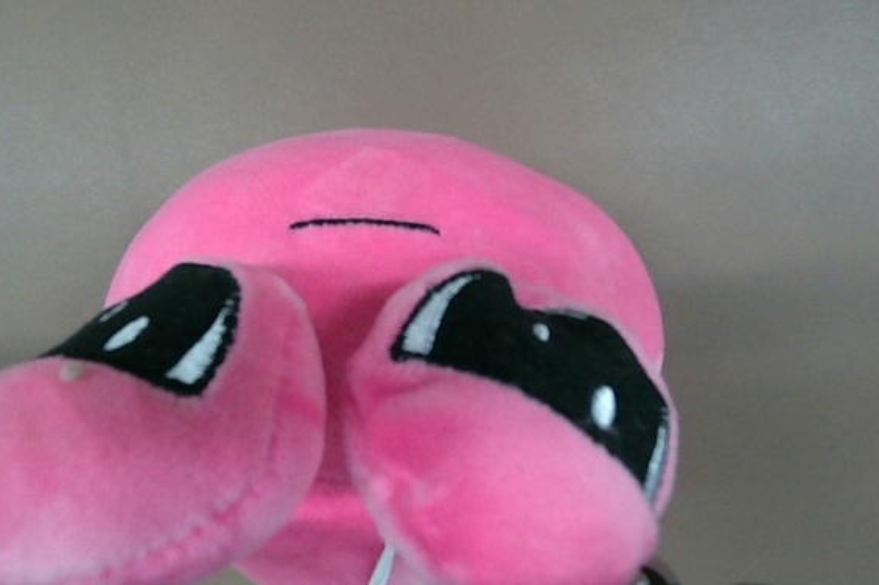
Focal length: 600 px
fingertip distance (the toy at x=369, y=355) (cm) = 6.3
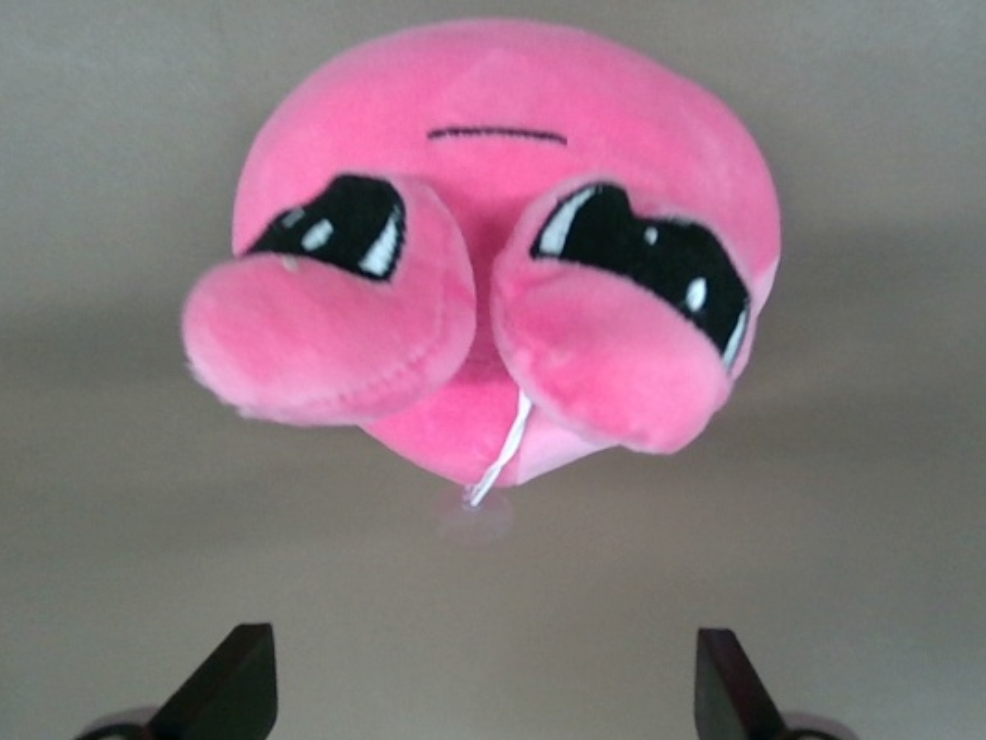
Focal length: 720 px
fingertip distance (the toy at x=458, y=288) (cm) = 8.2
